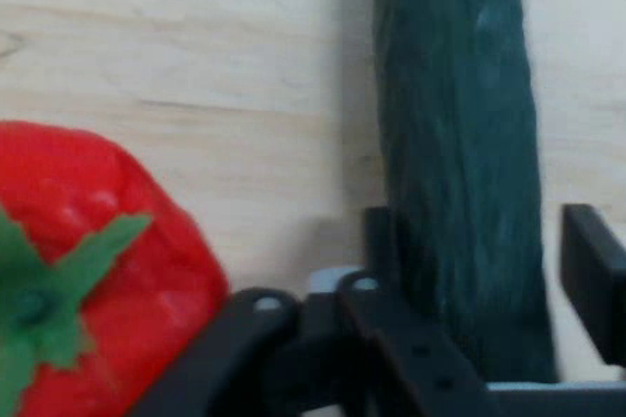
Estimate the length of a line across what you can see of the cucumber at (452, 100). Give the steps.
Actual size ≈ 3.3 cm
Opposite edges: (378, 107), (531, 94)
Size in pixels = √((531 − 378)² + (107 − 94)²) = 154 px
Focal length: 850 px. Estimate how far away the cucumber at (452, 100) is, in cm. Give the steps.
Depth = focal length × actual size ÷ size in pixels = 850 × 3.3 ÷ 154 = 18.2 cm
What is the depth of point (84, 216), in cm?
14.3
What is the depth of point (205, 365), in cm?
12.4
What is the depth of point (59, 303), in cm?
13.9
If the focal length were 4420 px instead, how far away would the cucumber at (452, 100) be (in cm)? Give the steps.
Depth = focal length × actual size ÷ size in pixels = 4420 × 3.3 ÷ 154 = 94.7 cm
